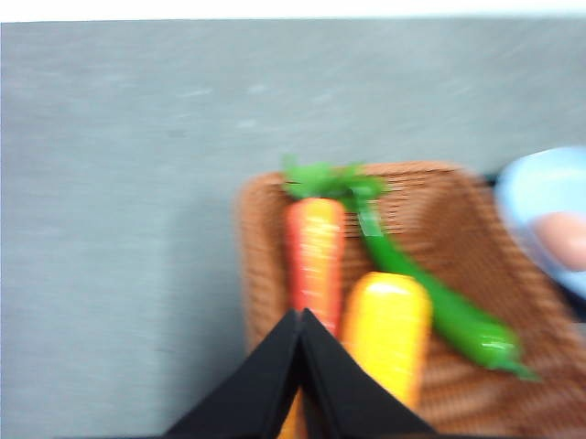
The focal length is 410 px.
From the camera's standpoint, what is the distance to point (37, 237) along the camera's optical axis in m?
0.354

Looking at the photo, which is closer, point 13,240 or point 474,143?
point 13,240

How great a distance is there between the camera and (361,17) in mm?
702

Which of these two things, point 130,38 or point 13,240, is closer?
point 13,240

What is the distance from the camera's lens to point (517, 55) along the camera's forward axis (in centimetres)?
65.4

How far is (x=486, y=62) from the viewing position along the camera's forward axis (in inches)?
24.83

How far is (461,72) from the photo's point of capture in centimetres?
60.5

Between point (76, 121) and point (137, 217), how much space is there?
0.171m

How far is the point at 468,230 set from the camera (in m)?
0.336

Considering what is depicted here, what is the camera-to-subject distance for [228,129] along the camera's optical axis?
18.75 inches

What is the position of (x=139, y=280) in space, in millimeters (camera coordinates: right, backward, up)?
(-132, -334, -49)

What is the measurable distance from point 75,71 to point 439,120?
0.464 meters

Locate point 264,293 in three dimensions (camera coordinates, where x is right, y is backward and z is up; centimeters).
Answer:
(-2.5, -25.8, -4.6)

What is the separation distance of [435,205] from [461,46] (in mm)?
416

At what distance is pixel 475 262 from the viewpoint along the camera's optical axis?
0.324m

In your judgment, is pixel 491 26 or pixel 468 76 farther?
pixel 491 26

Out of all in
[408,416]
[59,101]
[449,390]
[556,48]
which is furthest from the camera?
[556,48]

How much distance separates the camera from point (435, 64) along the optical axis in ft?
2.026

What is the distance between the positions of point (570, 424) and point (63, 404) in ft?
1.019

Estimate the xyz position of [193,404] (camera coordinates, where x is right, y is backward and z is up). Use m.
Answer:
(-0.073, -0.274, -0.122)

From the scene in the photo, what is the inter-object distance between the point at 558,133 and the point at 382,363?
1.423 feet

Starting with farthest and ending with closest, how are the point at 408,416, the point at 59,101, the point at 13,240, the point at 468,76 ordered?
1. the point at 468,76
2. the point at 59,101
3. the point at 13,240
4. the point at 408,416
